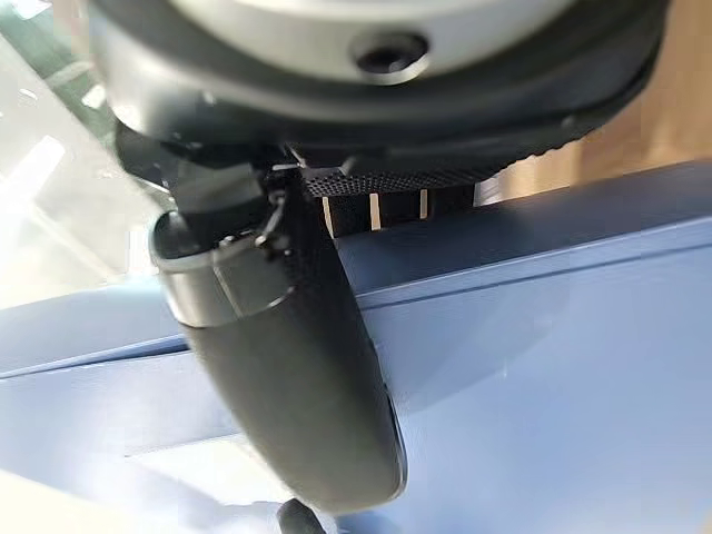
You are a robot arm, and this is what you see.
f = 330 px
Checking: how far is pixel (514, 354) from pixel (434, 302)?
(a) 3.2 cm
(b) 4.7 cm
a
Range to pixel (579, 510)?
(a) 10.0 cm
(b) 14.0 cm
b
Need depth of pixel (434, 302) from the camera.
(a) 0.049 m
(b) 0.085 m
b
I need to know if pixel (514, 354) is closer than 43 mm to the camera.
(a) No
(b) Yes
a
